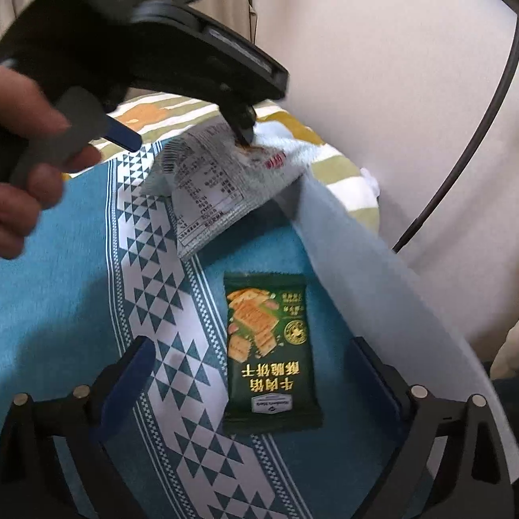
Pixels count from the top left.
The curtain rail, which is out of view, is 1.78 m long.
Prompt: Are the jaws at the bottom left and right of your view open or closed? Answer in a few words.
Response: They are open.

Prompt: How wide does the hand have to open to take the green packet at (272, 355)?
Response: 1.9 inches

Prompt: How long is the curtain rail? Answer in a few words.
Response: 1.78 m

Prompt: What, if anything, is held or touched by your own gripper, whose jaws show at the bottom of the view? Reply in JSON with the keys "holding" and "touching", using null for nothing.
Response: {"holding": null, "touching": null}

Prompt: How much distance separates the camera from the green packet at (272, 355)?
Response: 5.1 inches

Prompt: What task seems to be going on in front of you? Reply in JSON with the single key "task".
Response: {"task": "picking up or moving snack packets on a blue patterned cloth"}

